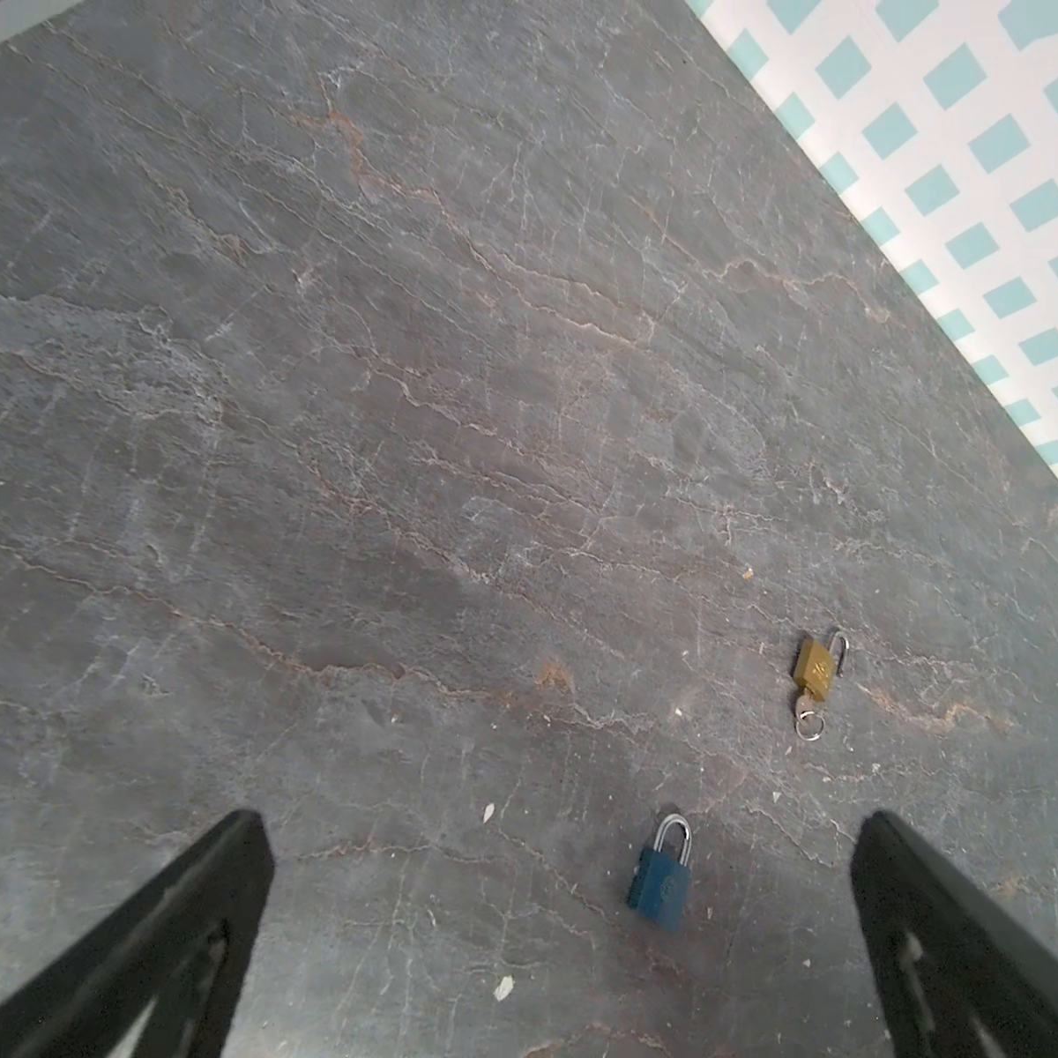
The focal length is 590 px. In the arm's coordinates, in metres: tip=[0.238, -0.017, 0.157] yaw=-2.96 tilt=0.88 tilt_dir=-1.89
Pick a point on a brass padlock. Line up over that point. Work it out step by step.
Brass padlock: pixel (816, 671)
Spot straight below the gripper: (350, 761)
Offset right in the picture ≈ 0.254 m
Offset up in the picture ≈ 0.031 m
Picture right, in the arm's axes = (cos(yaw), sin(yaw)) = (cos(-2.96), sin(-2.96)) = (-0.984, -0.181)
Picture up, in the arm's axes = (-sin(yaw), cos(yaw)) = (0.181, -0.984)
Move = offset right × picture right + offset up × picture up = 0.254 × (-0.984, -0.181) + 0.031 × (0.181, -0.984) = (-0.244, -0.076) m
Goal = tip + move = (0.238, -0.017) + (-0.244, -0.076) = (-0.006, -0.093) m
Length of the move = √((-0.244)² + (-0.076)²) = 0.256 m
Lined up to begin with (within 0.02 m)? 0.256 ≥ 0.02, so no
